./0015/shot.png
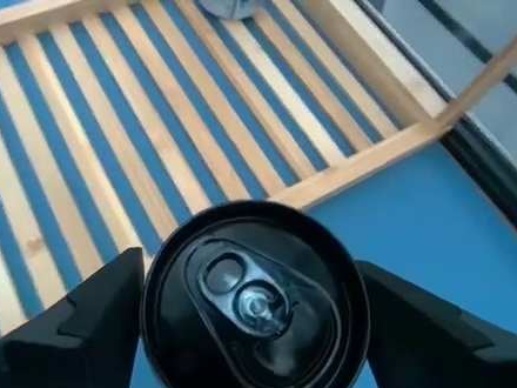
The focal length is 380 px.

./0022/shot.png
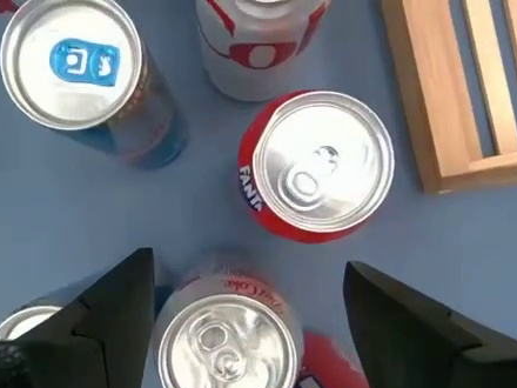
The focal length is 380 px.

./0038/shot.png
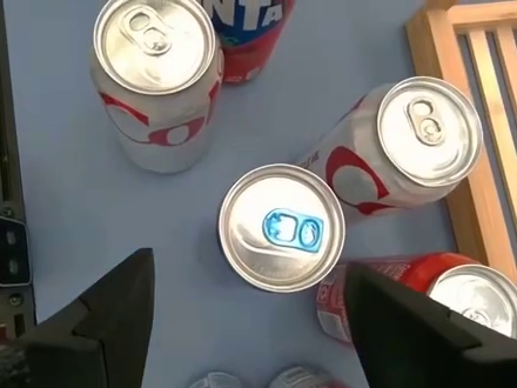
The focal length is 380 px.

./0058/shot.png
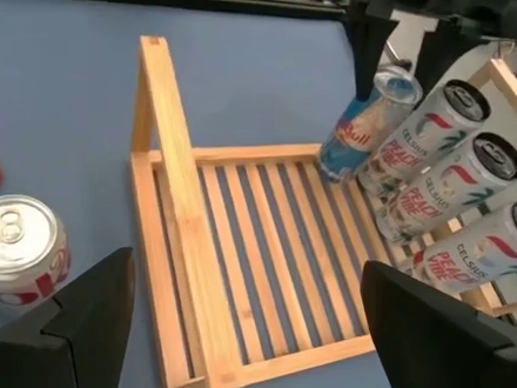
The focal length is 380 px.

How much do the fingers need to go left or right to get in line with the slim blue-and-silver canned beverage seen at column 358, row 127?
0.122 metres to the right, roughly.
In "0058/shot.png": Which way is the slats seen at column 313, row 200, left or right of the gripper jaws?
Hmm, right.
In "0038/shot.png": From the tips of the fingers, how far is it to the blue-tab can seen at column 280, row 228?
About 0.047 metres from the blue-tab can seen at column 280, row 228.
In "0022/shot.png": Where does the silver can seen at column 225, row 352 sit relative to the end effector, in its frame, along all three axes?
0.010 metres to the left, 0.046 metres down and 0.022 metres forward in the hand's frame.
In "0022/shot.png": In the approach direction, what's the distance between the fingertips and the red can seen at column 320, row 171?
Looks like 0.047 metres.
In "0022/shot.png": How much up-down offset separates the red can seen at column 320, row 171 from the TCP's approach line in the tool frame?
Estimate: 0.020 metres up.
